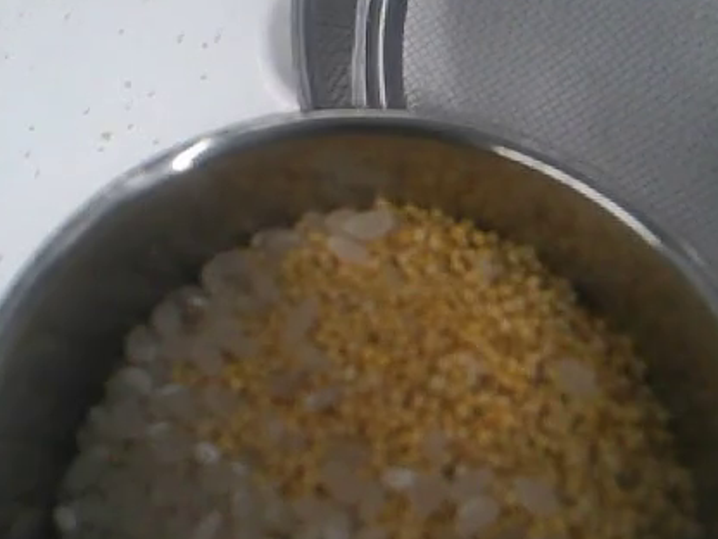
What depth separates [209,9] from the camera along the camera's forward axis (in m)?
0.298

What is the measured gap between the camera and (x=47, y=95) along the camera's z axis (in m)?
0.332

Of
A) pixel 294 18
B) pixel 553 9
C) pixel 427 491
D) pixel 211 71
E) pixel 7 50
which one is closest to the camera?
pixel 427 491

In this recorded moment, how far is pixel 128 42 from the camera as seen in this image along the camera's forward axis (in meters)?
0.314

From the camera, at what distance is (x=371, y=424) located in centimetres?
8.1

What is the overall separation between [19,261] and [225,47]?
12.2 centimetres

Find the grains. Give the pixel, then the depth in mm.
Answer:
(408,424), 81 mm

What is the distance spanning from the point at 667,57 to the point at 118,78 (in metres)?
0.195

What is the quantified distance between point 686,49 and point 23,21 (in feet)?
0.835

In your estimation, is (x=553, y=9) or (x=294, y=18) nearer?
(x=294, y=18)

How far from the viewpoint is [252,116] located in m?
0.287

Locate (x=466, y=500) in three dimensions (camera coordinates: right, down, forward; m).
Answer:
(0.010, 0.021, 0.077)

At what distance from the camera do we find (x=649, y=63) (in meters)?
0.225

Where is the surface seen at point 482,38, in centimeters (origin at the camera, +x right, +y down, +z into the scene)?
(3.5, -6.6, 24.4)

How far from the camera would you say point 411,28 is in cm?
25.1

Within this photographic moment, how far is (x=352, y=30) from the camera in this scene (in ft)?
0.752

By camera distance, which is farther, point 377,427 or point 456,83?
point 456,83

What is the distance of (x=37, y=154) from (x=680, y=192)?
239 millimetres
